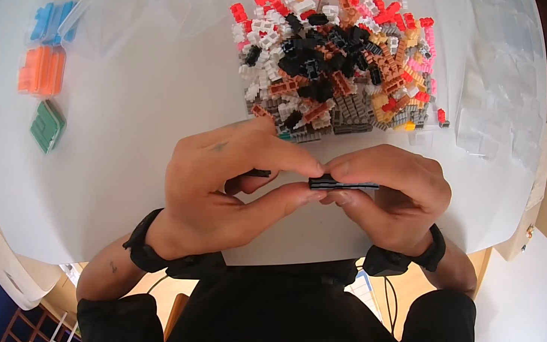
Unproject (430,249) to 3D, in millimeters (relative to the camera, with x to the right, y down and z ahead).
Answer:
(157, 74, 178)

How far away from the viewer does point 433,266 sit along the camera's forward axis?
0.584ft

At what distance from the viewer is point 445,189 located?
0.386 ft

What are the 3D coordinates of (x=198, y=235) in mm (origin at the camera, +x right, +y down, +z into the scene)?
(-46, 39, 132)

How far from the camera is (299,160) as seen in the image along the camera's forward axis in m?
0.113

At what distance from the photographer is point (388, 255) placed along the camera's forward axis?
206 mm

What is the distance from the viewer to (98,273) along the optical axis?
0.179 meters

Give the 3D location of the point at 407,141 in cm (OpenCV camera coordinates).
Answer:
(13.7, -3.3, 20.6)

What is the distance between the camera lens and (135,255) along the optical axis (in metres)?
0.161

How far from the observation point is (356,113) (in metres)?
0.179

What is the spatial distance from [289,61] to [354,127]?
0.084m

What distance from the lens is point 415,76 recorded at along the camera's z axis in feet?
0.521

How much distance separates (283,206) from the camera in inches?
5.23
